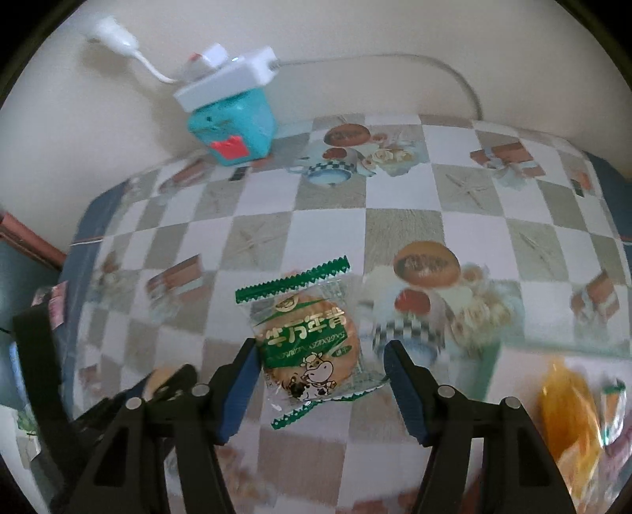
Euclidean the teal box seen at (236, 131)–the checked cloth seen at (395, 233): 8 inches
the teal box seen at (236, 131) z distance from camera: 8 inches
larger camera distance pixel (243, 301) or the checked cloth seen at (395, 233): The checked cloth seen at (395, 233)
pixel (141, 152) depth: 12 inches
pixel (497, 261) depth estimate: 6 inches
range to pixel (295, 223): 8 inches
